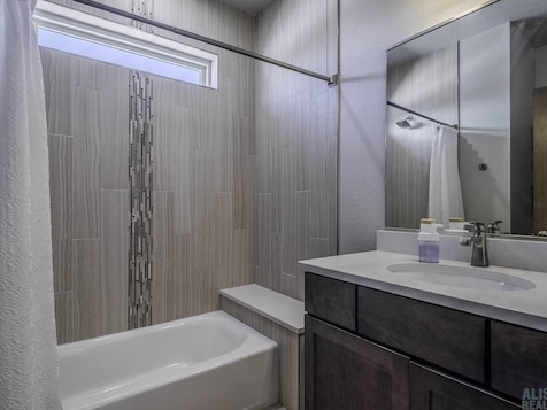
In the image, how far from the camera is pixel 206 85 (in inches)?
91.2

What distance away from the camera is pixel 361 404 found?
1.00 meters

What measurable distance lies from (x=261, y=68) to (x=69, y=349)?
90.6 inches

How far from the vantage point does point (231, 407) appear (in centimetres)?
157

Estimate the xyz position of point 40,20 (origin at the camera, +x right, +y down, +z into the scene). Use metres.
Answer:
(-1.38, -1.09, 1.78)

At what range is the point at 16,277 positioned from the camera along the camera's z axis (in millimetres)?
948

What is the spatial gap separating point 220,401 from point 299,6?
249cm

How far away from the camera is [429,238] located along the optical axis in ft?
4.12

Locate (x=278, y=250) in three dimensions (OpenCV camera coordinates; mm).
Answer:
(38, 343, 2240)

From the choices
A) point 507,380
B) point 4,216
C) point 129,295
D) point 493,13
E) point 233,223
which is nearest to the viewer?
point 507,380

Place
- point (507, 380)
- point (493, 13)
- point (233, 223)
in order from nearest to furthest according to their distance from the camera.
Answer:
point (507, 380) → point (493, 13) → point (233, 223)

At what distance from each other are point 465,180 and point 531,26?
0.58m

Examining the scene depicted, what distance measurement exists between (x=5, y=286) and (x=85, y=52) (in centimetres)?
160

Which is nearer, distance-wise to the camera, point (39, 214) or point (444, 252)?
point (39, 214)

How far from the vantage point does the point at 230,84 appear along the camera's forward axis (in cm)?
236

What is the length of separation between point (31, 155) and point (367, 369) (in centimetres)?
136

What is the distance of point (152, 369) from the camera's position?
1900 mm

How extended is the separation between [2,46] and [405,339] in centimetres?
164

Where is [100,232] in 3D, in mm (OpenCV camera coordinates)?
(-1061, 170, 1837)

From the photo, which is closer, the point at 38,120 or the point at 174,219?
the point at 38,120

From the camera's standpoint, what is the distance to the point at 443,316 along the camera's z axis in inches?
31.0

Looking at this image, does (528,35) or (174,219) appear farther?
(174,219)

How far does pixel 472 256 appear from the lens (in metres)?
1.16
